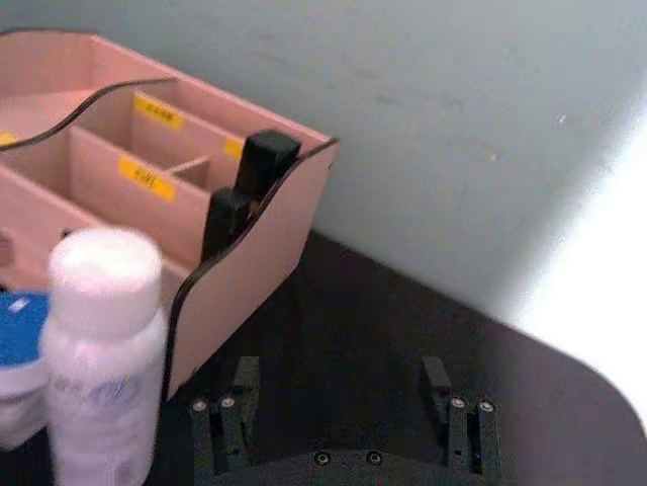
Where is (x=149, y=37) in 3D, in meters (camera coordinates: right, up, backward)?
(-0.204, 0.244, -0.470)

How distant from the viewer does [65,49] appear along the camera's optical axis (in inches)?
14.52

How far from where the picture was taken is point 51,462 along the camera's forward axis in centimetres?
20.6

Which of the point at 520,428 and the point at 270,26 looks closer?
the point at 520,428

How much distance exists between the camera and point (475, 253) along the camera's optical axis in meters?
0.43

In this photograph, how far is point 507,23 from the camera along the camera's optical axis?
33.4cm

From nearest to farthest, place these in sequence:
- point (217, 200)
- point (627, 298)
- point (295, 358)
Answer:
point (217, 200), point (295, 358), point (627, 298)

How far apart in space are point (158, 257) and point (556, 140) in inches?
14.13

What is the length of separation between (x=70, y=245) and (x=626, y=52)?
0.40m

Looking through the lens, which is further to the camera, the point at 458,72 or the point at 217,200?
the point at 458,72

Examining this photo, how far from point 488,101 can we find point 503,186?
83 millimetres

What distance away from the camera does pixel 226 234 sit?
0.24m

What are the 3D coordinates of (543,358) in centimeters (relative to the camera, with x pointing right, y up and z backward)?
(22.6, -11.8, -40.1)

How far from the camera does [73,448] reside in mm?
164

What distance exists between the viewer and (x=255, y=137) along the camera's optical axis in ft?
0.85

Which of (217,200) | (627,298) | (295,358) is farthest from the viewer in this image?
(627,298)

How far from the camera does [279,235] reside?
0.30m

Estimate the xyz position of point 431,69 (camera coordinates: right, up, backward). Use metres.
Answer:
(0.103, 0.163, -0.371)

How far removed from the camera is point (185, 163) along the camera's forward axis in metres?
0.34

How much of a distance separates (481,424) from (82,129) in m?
0.32

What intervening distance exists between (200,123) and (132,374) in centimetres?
22.0

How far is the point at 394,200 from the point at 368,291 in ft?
0.35
